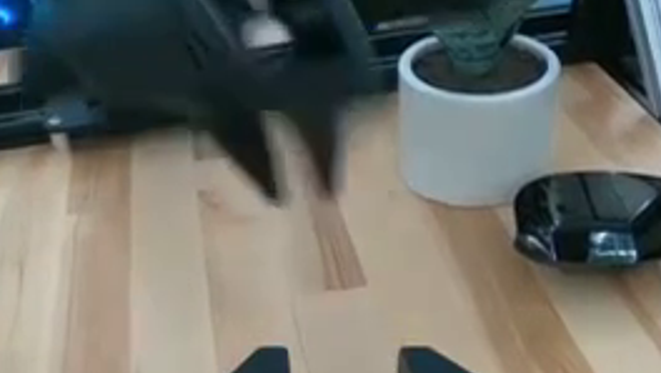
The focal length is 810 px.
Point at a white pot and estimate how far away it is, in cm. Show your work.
Pixel: (476, 136)
Edges: (399, 120), (554, 120)
Span in the image = 554 − 399 = 155 px
Actual span ≈ 9.1 cm
Distance from the camera = focal length × actual span ÷ span in the image = 810 × 9.1 ÷ 155 = 47.6 cm
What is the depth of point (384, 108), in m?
0.599
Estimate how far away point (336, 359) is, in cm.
40.7
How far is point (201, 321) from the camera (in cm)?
43.7
